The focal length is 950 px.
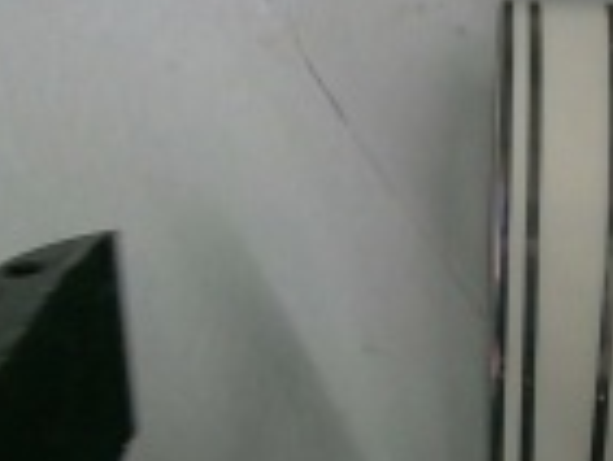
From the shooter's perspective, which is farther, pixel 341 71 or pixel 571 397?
pixel 341 71

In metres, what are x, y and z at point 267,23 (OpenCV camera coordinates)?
(-0.005, -0.029, 0.133)

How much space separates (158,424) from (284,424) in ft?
0.05

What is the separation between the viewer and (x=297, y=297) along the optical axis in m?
0.12

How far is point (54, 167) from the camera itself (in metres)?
0.13

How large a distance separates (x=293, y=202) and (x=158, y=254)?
1.9 centimetres

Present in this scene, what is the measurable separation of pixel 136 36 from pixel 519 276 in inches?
2.56

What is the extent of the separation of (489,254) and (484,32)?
32 mm

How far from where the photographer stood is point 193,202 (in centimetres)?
12.7

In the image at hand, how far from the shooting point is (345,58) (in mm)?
130

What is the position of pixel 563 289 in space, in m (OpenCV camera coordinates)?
(0.029, 0.007, 0.103)

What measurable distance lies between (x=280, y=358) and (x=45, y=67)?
0.05 meters

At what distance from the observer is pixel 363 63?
0.425ft

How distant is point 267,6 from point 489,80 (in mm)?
33

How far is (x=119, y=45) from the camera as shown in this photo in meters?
0.14

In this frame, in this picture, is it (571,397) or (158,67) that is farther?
(158,67)

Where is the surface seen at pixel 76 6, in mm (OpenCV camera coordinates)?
(-33, -32, 138)

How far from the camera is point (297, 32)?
0.13 metres

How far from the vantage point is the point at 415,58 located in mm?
129

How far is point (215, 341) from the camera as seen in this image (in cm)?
12.1
